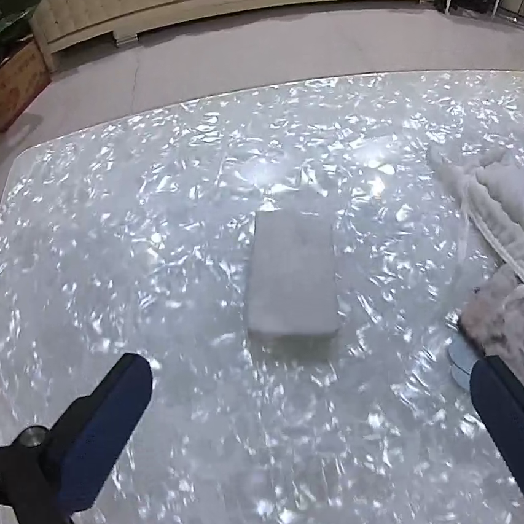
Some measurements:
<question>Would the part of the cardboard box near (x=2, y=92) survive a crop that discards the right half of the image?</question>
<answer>yes</answer>
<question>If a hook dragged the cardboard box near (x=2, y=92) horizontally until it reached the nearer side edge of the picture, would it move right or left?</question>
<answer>left</answer>
